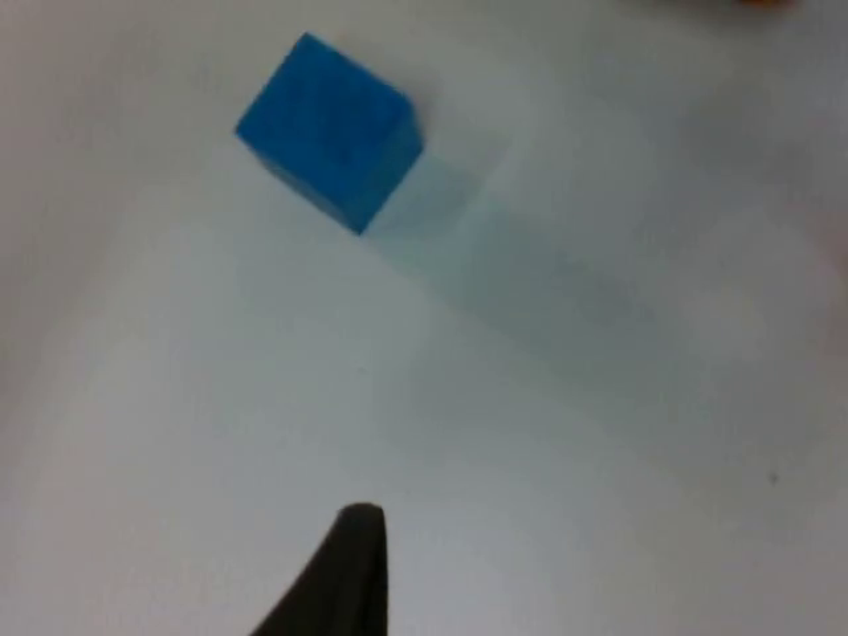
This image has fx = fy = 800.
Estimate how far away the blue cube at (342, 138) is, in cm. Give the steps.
Actual span: about 7.2 cm
Endpoints: (267, 85), (410, 186)
Apparent span = sqrt((410 - 267)^2 + (186 - 85)^2) = 175 px
Depth = focal length * actual span / apparent span = 800 * 7.2 / 175 = 32.9 cm
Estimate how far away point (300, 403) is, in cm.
33.4
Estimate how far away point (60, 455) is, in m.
0.339
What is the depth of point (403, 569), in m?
0.322
